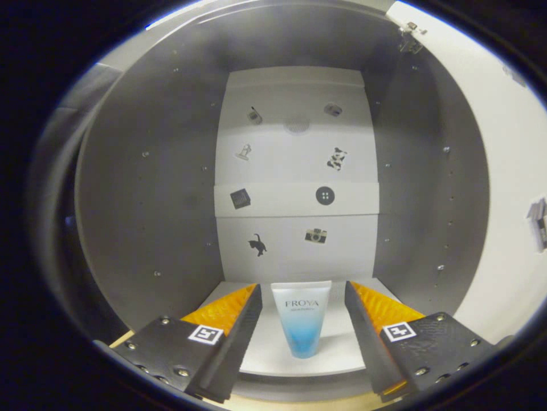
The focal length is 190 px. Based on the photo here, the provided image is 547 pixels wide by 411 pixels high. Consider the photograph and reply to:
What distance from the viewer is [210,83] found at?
31.7cm

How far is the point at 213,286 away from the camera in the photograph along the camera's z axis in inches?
12.88

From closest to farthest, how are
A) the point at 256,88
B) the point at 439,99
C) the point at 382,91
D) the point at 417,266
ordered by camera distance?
the point at 439,99 → the point at 417,266 → the point at 382,91 → the point at 256,88

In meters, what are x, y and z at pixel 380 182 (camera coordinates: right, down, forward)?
(0.236, -0.062, 0.366)

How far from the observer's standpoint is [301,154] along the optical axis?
1.303 ft

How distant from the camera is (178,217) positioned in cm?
26.2

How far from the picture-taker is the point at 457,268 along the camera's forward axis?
123 millimetres

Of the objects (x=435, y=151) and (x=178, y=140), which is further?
(x=178, y=140)

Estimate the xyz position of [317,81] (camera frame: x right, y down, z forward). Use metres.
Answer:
(0.100, -0.390, 0.391)

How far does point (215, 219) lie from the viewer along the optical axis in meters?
0.398

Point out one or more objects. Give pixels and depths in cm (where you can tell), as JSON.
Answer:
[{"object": "tube", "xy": [301, 319]}, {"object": "cabinet floor", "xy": [300, 364]}, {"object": "dark square", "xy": [240, 198], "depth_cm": 40.5}, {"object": "dark button", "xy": [325, 196], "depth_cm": 38.7}, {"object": "open cabinet", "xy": [152, 188], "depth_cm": 20.5}, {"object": "black cat", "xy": [258, 244], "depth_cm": 40.0}]

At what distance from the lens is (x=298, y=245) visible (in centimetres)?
39.1

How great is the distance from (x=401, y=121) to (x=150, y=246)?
44.9cm

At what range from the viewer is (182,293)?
228 millimetres

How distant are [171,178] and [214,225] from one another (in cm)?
17.5

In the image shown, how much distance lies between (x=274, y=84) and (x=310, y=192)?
353 mm

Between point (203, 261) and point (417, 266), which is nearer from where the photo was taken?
point (417, 266)

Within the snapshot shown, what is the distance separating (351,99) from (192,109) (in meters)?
0.380
